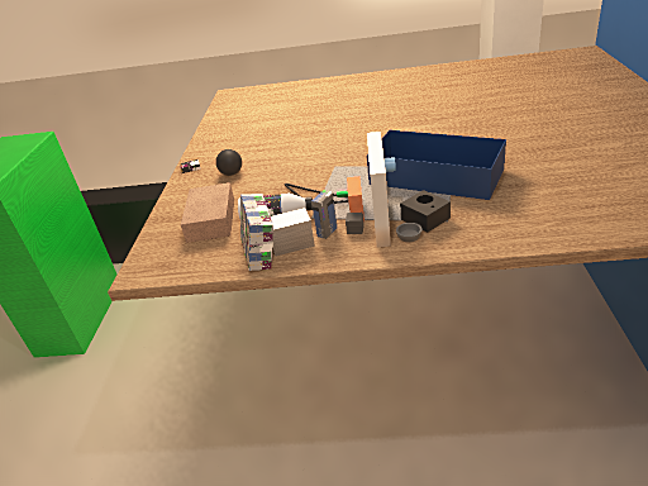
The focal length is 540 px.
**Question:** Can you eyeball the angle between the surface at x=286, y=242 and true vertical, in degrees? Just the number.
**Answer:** 0

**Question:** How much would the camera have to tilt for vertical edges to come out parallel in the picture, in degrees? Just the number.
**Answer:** 35

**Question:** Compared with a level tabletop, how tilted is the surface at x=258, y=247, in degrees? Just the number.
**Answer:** 90

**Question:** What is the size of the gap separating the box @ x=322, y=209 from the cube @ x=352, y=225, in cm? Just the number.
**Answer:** 2.3

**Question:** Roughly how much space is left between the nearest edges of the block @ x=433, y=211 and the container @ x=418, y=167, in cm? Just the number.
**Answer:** 5.9

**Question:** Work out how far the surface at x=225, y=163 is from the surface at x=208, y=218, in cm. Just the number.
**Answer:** 25.7

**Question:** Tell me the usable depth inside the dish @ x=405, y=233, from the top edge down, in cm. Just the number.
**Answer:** 1.3

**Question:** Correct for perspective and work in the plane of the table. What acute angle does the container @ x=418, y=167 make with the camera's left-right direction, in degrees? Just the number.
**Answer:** 27

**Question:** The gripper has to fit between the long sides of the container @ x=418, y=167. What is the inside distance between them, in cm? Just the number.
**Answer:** 14.0

